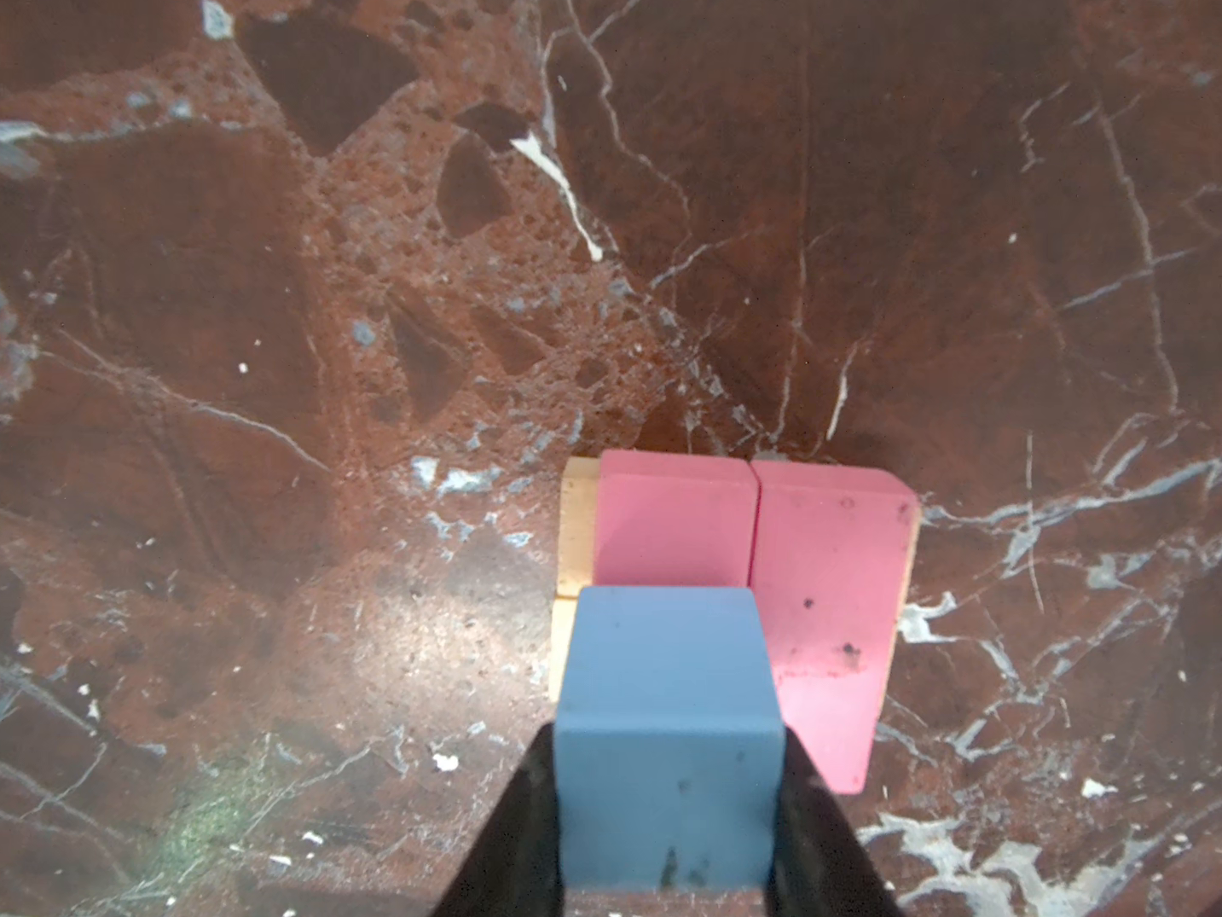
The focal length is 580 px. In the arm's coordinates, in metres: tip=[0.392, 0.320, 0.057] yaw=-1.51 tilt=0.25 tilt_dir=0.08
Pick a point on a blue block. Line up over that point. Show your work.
Blue block: at (671, 734)
Going straight down, the gripper lands at: (652, 751)
Gap right in the image ≈ 0.003 m
Gap up in the image ≈ 0.016 m
Image right, in the arm's axes = (cos(yaw), sin(yaw)) = (cos(-1.51), sin(-1.51)) = (0.061, -0.998)
Image up, in the arm's axes = (-sin(yaw), cos(yaw)) = (0.998, 0.061)
Move = gap right × image right + gap up × image up = 0.003 × (0.061, -0.998) + 0.016 × (0.998, 0.061) = (0.016, -0.002) m
Target = tip + move = (0.392, 0.320) + (0.016, -0.002) = (0.408, 0.318) m
Distance to move = √(0.016² + (-0.002)²) = 0.016 m
Already lined up (within 0.02 m)? 0.016 < 0.02, so yes
